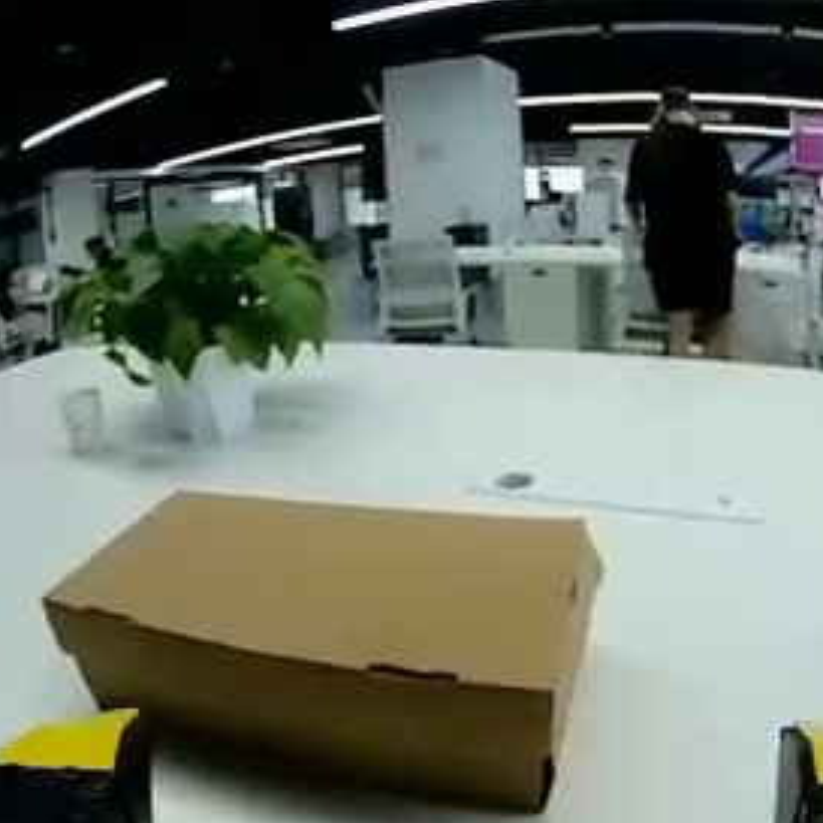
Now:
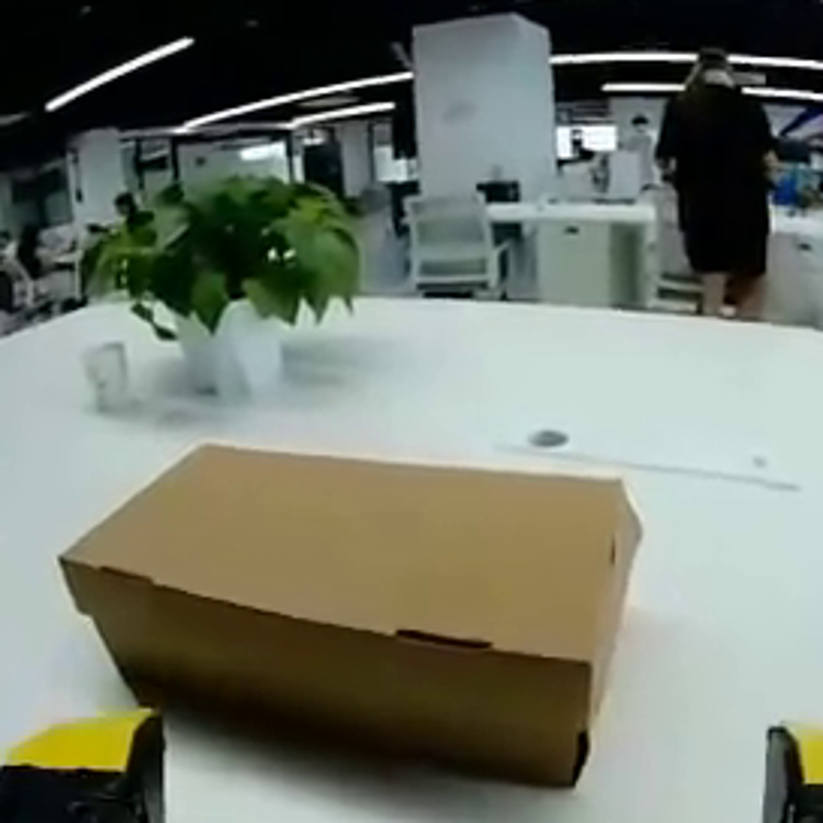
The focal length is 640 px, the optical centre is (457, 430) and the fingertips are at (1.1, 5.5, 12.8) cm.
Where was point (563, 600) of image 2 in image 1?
[527, 635]
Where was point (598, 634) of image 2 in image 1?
[561, 666]
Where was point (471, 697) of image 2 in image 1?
[439, 728]
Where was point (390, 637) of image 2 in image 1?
[361, 671]
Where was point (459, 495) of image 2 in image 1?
[426, 537]
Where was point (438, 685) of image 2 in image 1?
[407, 717]
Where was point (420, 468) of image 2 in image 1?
[388, 511]
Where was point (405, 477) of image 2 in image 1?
[374, 520]
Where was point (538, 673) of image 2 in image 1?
[502, 703]
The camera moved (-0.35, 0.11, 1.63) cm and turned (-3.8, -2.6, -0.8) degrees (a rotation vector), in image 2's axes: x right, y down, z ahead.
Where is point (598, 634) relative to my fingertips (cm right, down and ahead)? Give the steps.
In image 1: (561, 666)
Lens distortion: too large to triangulate
Depth by eye: about 24.5 cm
Right of the camera: about 5.7 cm
Down from the camera: about 8.3 cm
Offset = (right, down, depth) - fingertips = (5.7, 8.3, 24.5) - (1.1, 5.5, 12.8) = (4.6, 2.8, 11.7) cm
Between the fingers? no
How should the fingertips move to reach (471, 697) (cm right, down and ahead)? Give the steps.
In image 1: (439, 728)
Lens distortion: too large to triangulate
Depth by eye: about 25.8 cm
Right of the camera: about 0.6 cm
Down from the camera: about 11.5 cm
Offset = (right, down, depth) - fingertips = (0.6, 11.5, 25.8) - (1.1, 5.5, 12.8) = (-0.5, 6.0, 13.0) cm
Between the fingers? no
